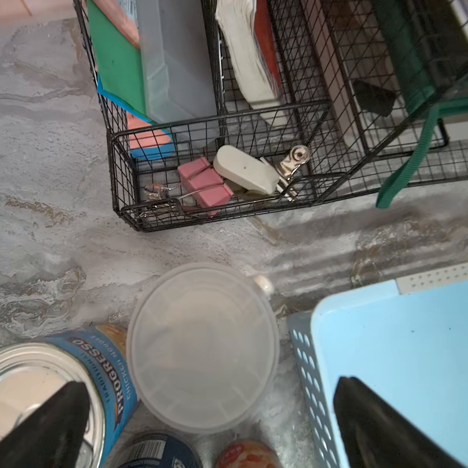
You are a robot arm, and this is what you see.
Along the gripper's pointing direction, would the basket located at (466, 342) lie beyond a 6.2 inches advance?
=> Nope.
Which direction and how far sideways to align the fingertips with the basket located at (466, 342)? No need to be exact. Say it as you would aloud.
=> Right by ten inches.
